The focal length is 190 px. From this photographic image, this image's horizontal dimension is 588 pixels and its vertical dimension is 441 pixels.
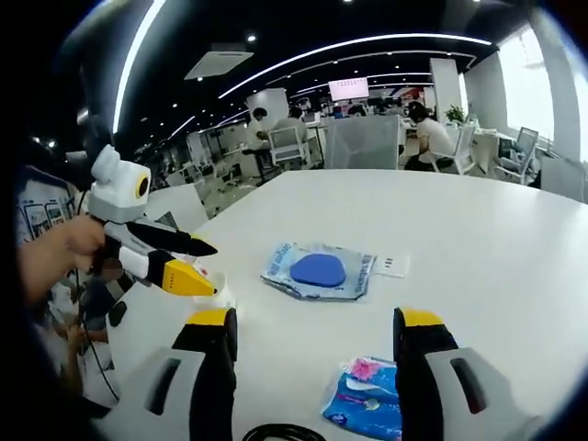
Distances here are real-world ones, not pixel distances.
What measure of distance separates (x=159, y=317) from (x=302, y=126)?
3.133 m

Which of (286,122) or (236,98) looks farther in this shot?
(236,98)

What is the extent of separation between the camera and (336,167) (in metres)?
1.071

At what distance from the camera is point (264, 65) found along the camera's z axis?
10.801 ft

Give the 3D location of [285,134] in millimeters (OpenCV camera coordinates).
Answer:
(-375, -1384, 2745)

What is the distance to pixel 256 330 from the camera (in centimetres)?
29.7

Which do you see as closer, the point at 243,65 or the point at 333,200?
the point at 333,200

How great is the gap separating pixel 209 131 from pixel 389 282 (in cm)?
603.6

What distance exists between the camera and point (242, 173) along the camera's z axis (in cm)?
446.9

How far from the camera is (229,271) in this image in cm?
45.1

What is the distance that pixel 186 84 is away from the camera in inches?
109.63

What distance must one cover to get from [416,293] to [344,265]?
0.497 ft

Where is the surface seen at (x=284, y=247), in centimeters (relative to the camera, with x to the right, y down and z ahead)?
(-5.8, 5.2, 44.2)

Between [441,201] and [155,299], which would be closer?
[155,299]

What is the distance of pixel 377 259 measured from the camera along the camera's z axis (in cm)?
38.7

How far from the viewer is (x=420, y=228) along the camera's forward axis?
17.32 inches

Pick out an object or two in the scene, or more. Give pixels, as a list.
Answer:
- black cable coil (276, 432)

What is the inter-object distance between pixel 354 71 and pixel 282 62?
2157 mm
